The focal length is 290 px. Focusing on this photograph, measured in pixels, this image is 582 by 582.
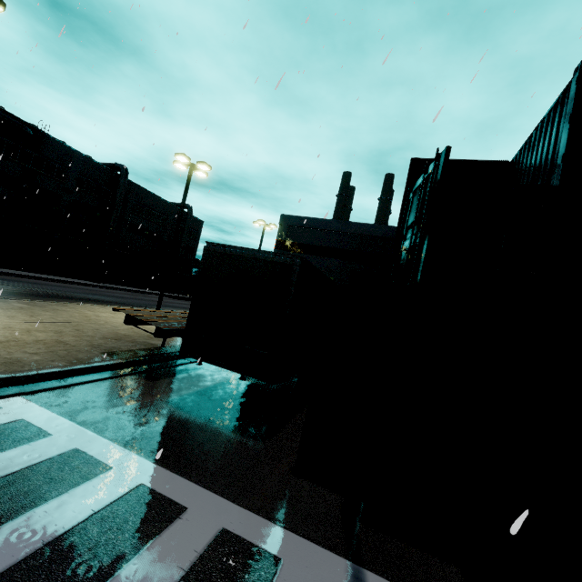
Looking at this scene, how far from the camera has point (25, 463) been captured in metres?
4.11

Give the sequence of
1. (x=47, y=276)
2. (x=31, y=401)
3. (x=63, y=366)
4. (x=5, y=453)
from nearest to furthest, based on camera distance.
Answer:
1. (x=5, y=453)
2. (x=31, y=401)
3. (x=63, y=366)
4. (x=47, y=276)

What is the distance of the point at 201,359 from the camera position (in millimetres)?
6898

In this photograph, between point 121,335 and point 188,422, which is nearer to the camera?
point 188,422

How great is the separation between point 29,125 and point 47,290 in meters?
20.0

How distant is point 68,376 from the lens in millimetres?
7168

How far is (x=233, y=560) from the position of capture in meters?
3.32

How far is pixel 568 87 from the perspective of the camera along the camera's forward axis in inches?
213

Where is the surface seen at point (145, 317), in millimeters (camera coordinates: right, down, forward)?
(-4552, 842, 9133)

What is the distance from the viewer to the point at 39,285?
24.8 metres

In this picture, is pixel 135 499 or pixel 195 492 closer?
pixel 135 499

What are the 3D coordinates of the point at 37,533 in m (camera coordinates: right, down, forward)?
(-2.73, 2.62, 3.14)

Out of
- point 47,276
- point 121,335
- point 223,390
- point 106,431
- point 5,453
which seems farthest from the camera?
point 47,276

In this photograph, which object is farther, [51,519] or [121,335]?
[121,335]

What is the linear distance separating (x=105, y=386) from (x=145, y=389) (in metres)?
0.91

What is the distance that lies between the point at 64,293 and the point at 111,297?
4220mm

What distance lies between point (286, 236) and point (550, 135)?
22.6 meters

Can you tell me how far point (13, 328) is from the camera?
959cm

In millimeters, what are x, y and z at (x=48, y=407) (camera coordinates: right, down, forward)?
(-4750, 2290, 5703)

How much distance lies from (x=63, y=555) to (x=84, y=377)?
17.4 feet

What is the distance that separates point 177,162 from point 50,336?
499 inches

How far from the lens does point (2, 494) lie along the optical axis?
3.53m

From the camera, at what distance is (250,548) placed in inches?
139
